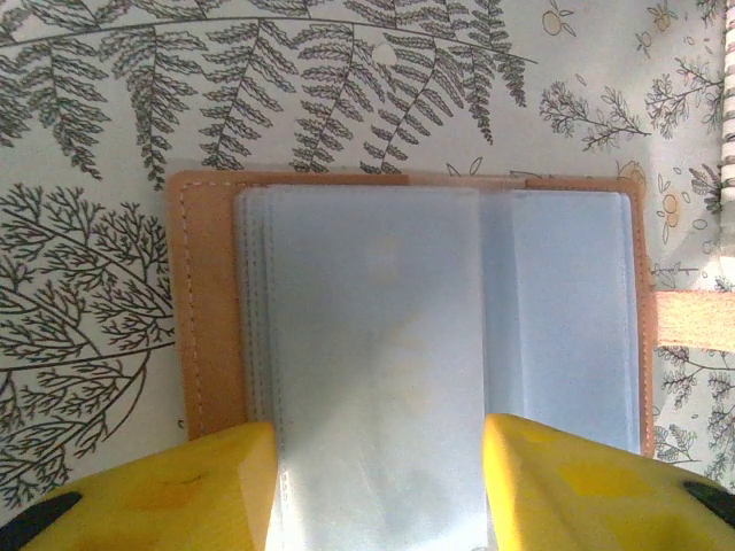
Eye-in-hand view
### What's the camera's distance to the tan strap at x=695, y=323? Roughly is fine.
The camera is 7 inches from the tan strap at x=695, y=323.

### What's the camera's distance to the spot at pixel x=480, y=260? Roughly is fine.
The camera is 5 inches from the spot at pixel x=480, y=260.

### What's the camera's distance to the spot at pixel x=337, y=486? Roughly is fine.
The camera is 4 inches from the spot at pixel x=337, y=486.

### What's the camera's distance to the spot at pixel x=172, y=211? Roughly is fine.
The camera is 4 inches from the spot at pixel x=172, y=211.

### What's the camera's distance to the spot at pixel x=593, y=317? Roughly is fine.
The camera is 6 inches from the spot at pixel x=593, y=317.

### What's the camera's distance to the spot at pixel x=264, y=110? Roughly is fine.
The camera is 4 inches from the spot at pixel x=264, y=110.

